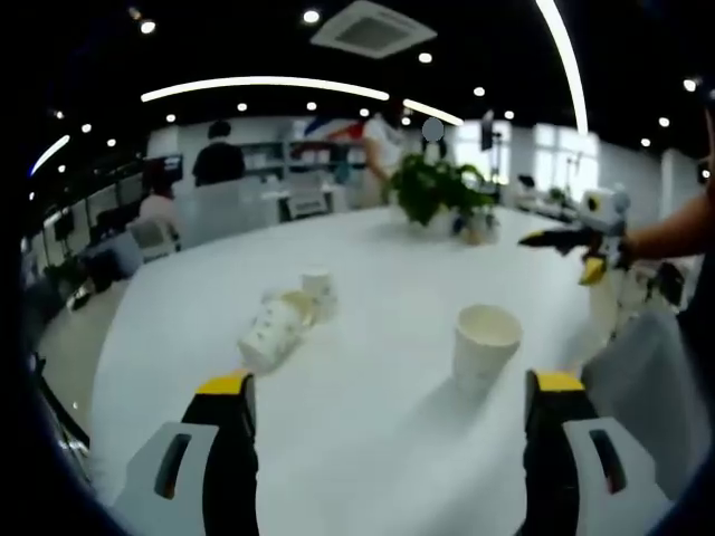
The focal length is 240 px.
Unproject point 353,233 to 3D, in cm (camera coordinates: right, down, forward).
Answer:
(-10.5, -15.3, 89.3)

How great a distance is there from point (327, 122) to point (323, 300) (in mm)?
5958

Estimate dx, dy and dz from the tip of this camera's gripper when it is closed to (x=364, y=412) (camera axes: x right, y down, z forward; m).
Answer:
(-0.016, 0.103, 0.108)

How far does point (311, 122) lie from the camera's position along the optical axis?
15.053 feet

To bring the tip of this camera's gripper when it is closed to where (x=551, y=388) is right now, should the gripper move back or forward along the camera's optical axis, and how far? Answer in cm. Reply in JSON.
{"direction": "back", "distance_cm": 5.3}

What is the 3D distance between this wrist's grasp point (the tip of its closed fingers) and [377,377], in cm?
17.5

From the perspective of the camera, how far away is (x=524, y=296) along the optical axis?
1.521 ft

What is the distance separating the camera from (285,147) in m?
4.372

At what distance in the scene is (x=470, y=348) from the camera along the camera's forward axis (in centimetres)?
20.3

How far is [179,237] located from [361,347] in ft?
3.276

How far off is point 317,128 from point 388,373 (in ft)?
19.424

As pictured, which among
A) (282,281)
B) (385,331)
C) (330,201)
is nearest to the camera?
(385,331)

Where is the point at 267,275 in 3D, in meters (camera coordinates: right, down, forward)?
(-0.288, 0.002, 0.555)

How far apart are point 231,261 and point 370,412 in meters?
0.640

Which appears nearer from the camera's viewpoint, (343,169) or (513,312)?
(513,312)

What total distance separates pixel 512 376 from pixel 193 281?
2.450 feet

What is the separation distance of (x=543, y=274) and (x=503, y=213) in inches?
43.71

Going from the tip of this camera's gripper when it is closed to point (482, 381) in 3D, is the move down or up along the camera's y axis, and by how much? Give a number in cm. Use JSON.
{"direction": "down", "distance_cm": 6.2}

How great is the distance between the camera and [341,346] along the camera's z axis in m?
0.334

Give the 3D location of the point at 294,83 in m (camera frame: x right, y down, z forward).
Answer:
(-1.323, -2.907, 2.566)

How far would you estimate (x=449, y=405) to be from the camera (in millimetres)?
237

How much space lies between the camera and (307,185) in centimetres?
277.1

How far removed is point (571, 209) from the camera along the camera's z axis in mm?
2228

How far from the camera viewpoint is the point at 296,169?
185.99 inches

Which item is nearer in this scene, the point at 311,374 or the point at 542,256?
the point at 311,374

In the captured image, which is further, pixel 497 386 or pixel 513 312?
pixel 513 312

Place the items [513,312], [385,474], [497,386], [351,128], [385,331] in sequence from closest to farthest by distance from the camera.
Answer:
[385,474] → [497,386] → [385,331] → [513,312] → [351,128]
